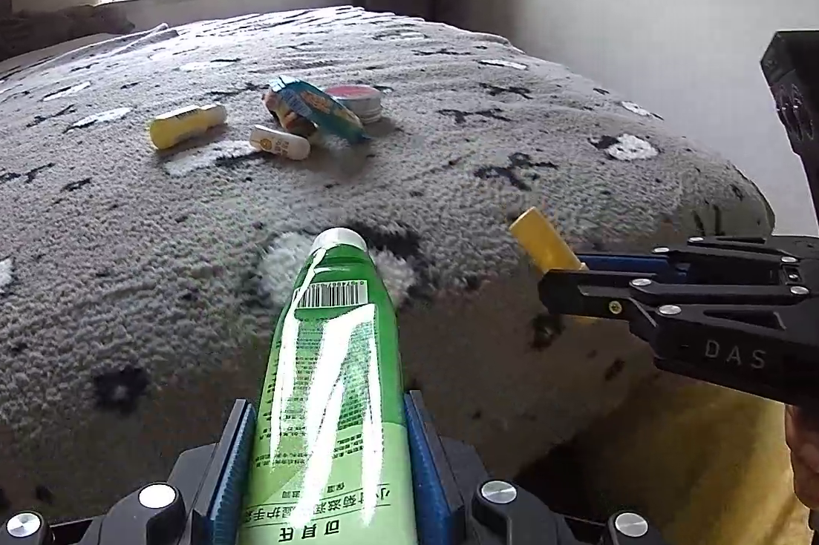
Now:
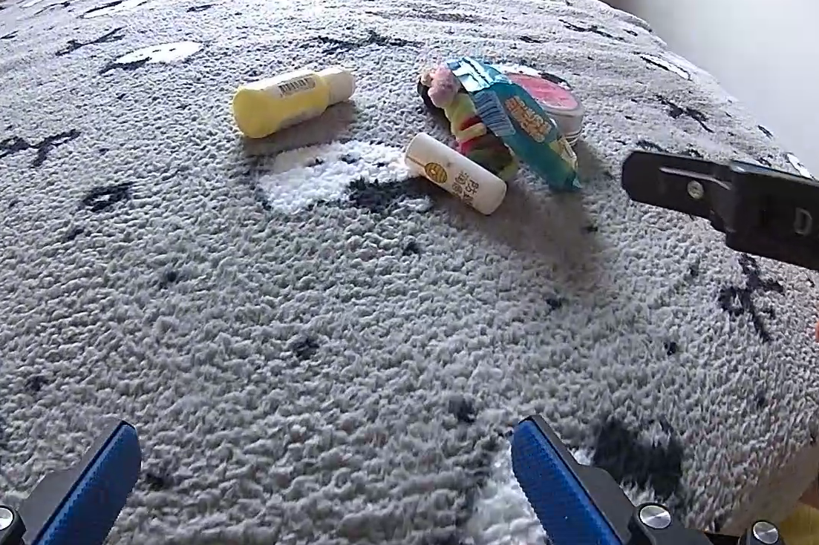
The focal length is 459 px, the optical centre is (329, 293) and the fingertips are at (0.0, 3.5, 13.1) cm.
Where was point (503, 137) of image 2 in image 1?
[307, 117]
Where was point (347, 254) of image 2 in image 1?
[210, 185]
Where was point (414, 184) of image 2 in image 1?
[256, 154]
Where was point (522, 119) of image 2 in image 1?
[312, 101]
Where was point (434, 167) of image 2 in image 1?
[264, 141]
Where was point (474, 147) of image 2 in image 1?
[291, 126]
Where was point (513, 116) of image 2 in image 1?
[307, 101]
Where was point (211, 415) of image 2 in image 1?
[131, 247]
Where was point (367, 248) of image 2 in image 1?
[221, 182]
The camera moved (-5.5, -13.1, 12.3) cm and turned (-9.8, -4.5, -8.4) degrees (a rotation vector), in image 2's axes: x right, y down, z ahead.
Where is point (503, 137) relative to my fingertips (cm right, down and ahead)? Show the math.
Same point in image 1: (307, 117)
Lens distortion: too large to triangulate
Depth by eye ≈ 21.5 cm
Right of the camera ≈ 8.9 cm
Down from the camera ≈ -8.0 cm
From the fingertips = (right, down, depth) - fingertips = (8.9, -8.0, 21.5) - (0.0, 3.5, 13.1) = (8.9, -11.5, 8.4) cm
If I closed now, would that point be between the fingertips? no
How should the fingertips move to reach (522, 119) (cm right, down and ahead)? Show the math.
Same point in image 1: (312, 101)
Lens distortion: too large to triangulate
Depth by eye ≈ 20.0 cm
Right of the camera ≈ 9.5 cm
Down from the camera ≈ -8.6 cm
From the fingertips = (right, down, depth) - fingertips = (9.5, -8.6, 20.0) - (0.0, 3.5, 13.1) = (9.5, -12.1, 6.9) cm
If I closed now, would that point be between the fingertips? no
